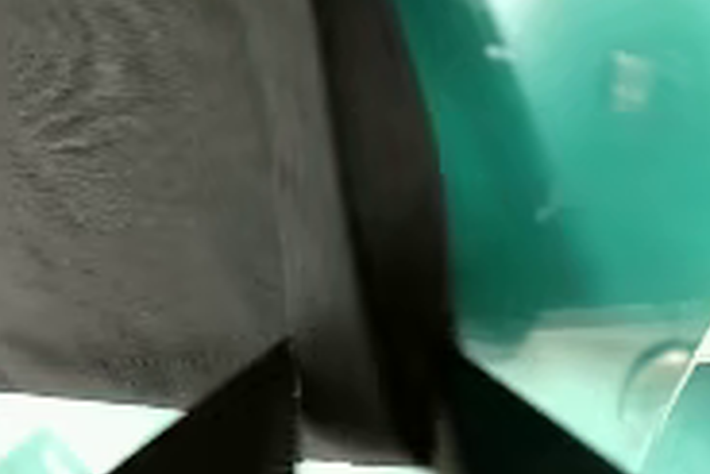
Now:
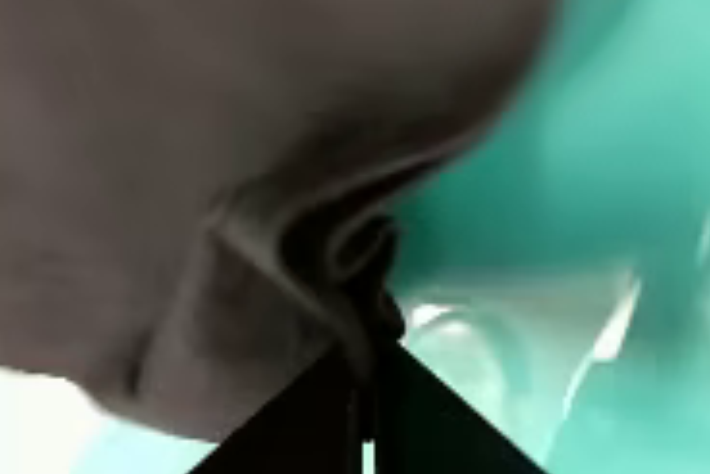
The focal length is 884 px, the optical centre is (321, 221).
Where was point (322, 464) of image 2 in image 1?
on the gripper
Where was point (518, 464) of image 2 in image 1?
on the gripper
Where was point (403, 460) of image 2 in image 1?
on the gripper
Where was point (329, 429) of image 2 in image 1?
on the gripper
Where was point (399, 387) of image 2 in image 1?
on the gripper
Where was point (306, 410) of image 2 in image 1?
on the gripper
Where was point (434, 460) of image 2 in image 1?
on the gripper
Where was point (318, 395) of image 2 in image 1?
on the gripper
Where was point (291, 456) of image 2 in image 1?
on the gripper
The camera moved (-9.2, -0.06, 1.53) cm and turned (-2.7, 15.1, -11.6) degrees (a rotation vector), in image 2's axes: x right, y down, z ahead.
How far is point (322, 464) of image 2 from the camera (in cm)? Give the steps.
Same point in image 1: it moves with the camera, so can't triangulate
Depth ≈ 11.5 cm
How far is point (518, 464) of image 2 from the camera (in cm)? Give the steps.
Same point in image 1: it moves with the camera, so can't triangulate
Depth ≈ 10.9 cm
